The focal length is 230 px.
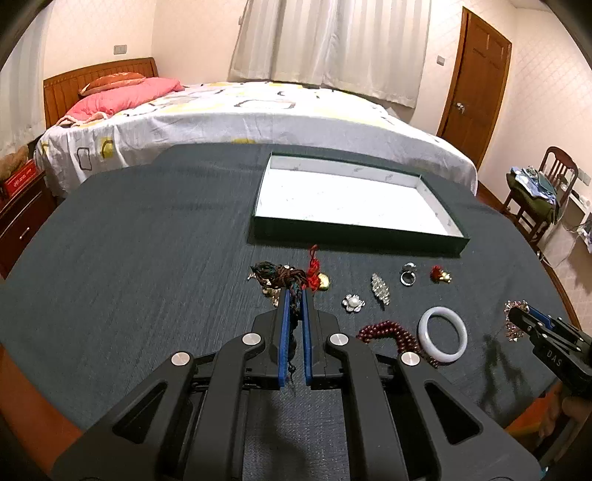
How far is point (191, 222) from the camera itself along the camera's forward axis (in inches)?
11.44

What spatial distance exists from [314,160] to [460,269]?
32.4cm

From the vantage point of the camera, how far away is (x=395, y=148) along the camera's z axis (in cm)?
61.7

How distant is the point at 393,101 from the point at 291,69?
928mm

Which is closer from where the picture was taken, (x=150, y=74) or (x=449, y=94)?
(x=150, y=74)

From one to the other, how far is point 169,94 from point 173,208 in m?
1.333

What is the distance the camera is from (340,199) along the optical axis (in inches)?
14.68

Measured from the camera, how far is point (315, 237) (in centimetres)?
28.0

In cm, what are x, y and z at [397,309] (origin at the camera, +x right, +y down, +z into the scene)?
(11.1, 7.7, 22.4)

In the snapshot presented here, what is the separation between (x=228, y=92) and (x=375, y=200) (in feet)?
3.591

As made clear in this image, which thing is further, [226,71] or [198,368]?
[226,71]

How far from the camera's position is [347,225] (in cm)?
26.5

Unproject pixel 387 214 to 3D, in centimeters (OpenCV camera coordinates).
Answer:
(15.1, -4.1, 35.7)

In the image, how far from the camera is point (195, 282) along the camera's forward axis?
0.730 feet

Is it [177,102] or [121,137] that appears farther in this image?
[177,102]

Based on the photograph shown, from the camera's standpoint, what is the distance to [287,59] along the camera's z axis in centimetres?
143.0

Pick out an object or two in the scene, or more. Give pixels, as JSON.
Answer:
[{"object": "dark braided cord necklace", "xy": [281, 276]}]

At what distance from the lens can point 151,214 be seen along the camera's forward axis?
295mm
